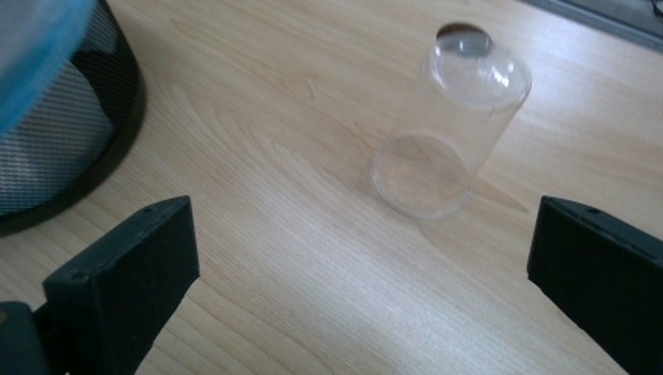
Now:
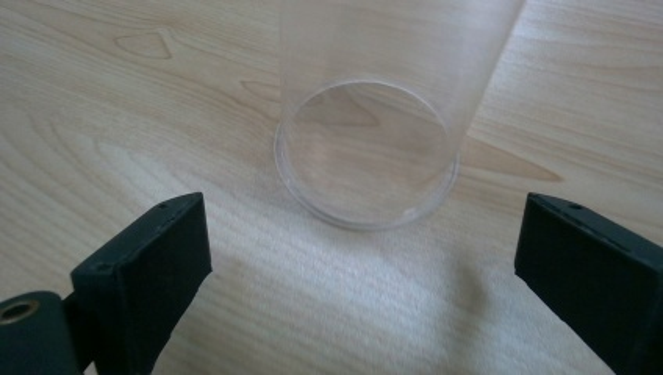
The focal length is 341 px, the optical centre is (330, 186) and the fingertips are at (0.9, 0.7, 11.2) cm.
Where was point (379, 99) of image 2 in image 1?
[432, 147]
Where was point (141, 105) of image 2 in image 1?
[298, 126]
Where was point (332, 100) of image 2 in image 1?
[406, 143]
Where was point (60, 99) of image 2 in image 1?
[252, 113]
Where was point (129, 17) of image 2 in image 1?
[290, 69]
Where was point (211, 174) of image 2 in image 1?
[335, 172]
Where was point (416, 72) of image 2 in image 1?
[456, 135]
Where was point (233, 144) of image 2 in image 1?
[348, 158]
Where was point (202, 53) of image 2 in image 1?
[332, 100]
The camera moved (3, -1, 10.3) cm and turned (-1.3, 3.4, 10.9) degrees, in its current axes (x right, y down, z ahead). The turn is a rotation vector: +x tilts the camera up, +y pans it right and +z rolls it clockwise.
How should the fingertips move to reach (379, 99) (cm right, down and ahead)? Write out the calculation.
Same point in image 1: (432, 147)
Lens distortion: small
Without the rotation = (432, 147) rotated by (1.3, -3.4, -10.9) degrees = (401, 123)
Shift in y = 123 - 99 = 24 px
Pixels from centre = 123 - 186 = -63 px
Depth = (focal length × move down - pixels from centre × move ahead) / shift = (341 × (-1) - (-63) × 10.3) / 24 = (-341 - (-648.9)) / 24 = 307.9 / 24 = 12.8 cm
Right of the camera = (x - centre x) × depth / focal length = (379 - 330) × 12.8 / 341 = 1.8 cm
Down from the camera = (y - centre y) × depth / focal length = (99 - 186) × 12.8 / 341 = -3.3 cm
From the fingertips = (right, down, depth) - fingertips = (1.8, -3.3, 12.8) - (0.9, 0.7, 11.2) = (0.9, -4.0, 1.6) cm
Between the fingers? no
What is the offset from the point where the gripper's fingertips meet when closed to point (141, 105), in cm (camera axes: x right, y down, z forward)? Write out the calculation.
Same point in image 1: (298, 126)
Lens distortion: small
Without the rotation = (298, 126) rotated by (1.3, -3.4, -10.9) degrees = (266, 127)
Shift in x = 266 - 141 = 125 px
Pixels from centre = 266 - 330 = -64 px
Depth = (focal length × move right - pixels from centre × move ahead) / shift = (341 × 3 - (-64) × 10.3) / 125 = (1023 - (-659.2)) / 125 = 1682.2 / 125 = 13.5 cm
Right of the camera = (x - centre x) × depth / focal length = (141 - 330) × 13.5 / 341 = -7.5 cm
Down from the camera = (y - centre y) × depth / focal length = (105 - 186) × 13.5 / 341 = -3.2 cm
From the fingertips = (right, down, depth) - fingertips = (-7.5, -3.2, 13.5) - (0.9, 0.7, 11.2) = (-8.4, -3.9, 2.3) cm
Between the fingers? no
